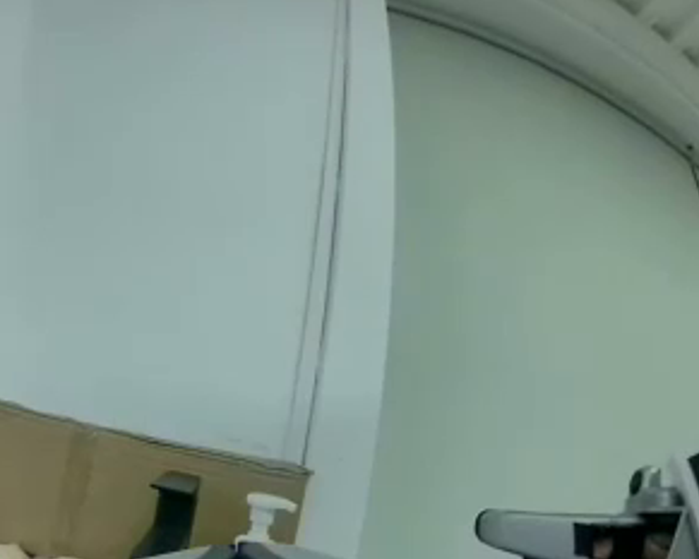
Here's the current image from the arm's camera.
1. Judge whether the small white pump bottle located at (x=260, y=524) lies more than 41 centimetres away from the camera.
No
2. Camera-to-point at (x=198, y=416) range, in cm? Just the number.
43.9
3. How far is the point at (x=20, y=236) from the point at (x=289, y=171), in cm? Just the number.
48.5
4. Is the point at (x=289, y=171) at a shallower depth than the point at (x=20, y=411)?
No
